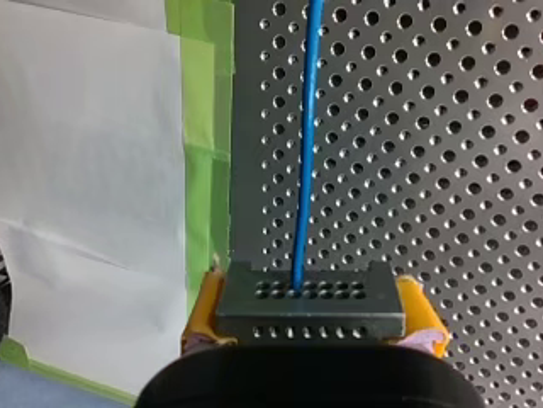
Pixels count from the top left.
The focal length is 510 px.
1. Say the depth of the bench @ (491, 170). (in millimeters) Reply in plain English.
I'd say 327mm.
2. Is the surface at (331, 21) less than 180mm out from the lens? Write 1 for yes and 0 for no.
0
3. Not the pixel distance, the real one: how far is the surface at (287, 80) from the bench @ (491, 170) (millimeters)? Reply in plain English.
Roughly 148mm.
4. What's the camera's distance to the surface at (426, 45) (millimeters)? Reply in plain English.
I'd say 307mm.
